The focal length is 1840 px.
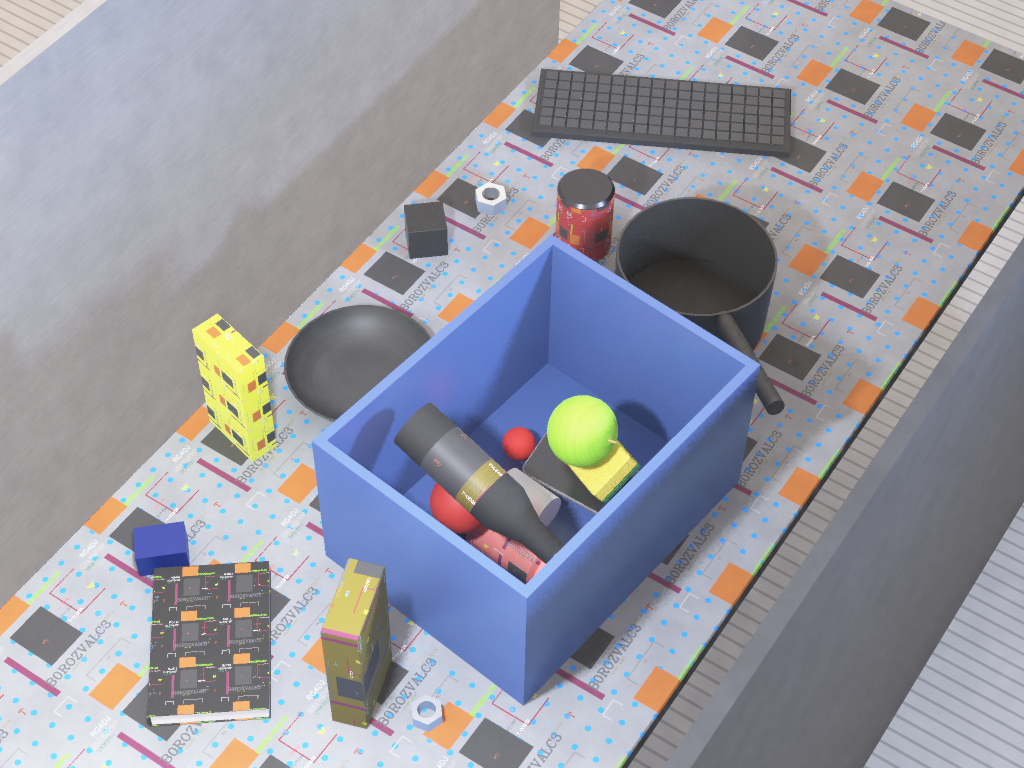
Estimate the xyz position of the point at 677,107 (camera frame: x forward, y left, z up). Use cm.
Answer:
(259.0, -23.3, 38.9)

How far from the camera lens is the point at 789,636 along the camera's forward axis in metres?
1.739

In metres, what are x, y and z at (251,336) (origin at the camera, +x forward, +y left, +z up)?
(2.788, 0.395, 0.072)

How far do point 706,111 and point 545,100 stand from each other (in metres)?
0.227

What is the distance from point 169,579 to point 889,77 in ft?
4.197

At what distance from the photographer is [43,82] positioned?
2.098m

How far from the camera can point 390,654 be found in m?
2.034

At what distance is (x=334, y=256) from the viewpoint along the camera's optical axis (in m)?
2.901

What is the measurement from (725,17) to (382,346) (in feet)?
2.641

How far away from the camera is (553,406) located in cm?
226.8

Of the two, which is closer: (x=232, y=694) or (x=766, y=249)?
(x=232, y=694)

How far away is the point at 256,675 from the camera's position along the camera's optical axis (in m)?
2.006

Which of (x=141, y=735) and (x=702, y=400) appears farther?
(x=702, y=400)

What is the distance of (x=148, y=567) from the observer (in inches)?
82.67

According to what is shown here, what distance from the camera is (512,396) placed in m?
2.277

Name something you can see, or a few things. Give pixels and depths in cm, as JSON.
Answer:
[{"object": "bowl", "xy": [348, 355], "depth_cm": 231.4}, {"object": "book", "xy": [210, 644], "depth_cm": 203.0}]

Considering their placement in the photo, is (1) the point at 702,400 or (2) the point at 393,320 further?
(2) the point at 393,320

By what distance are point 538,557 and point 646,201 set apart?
2.270ft
